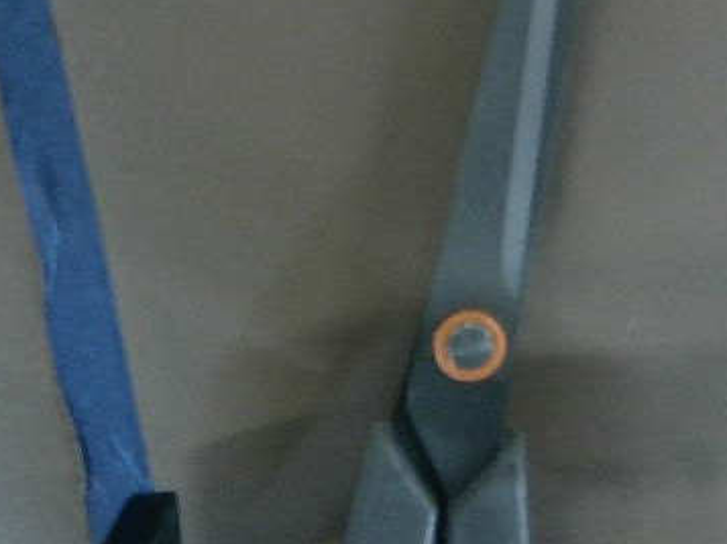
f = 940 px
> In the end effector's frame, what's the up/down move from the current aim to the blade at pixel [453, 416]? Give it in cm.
2.3 up
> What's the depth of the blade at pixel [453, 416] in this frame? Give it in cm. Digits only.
14.3
